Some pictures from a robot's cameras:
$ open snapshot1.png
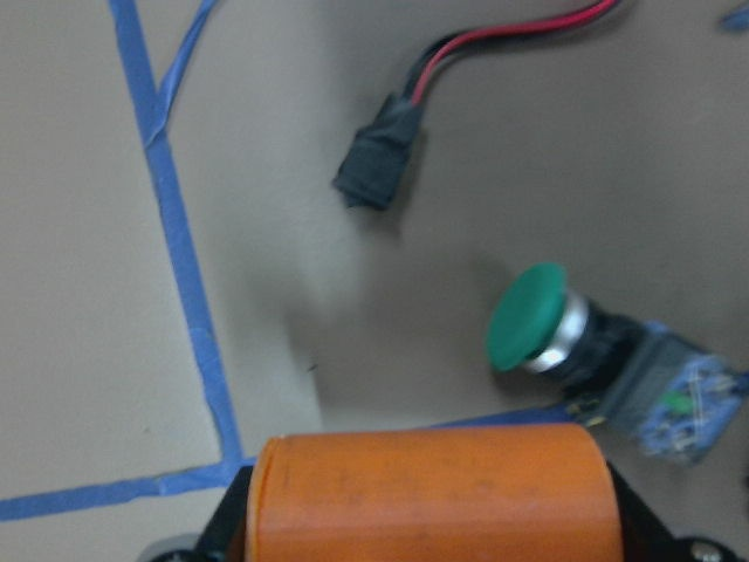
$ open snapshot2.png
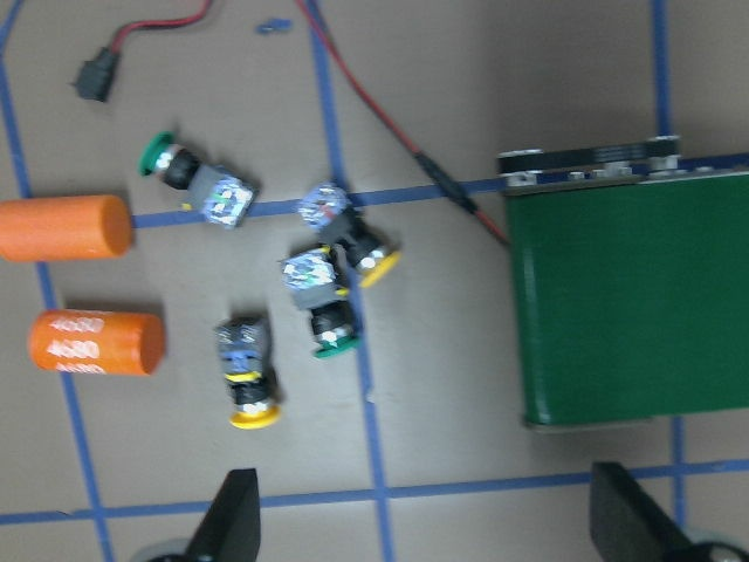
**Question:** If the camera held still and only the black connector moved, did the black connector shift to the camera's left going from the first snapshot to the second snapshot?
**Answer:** yes

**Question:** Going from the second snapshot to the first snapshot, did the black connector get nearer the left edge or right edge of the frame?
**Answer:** right edge

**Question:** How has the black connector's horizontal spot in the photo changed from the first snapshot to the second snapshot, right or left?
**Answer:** left

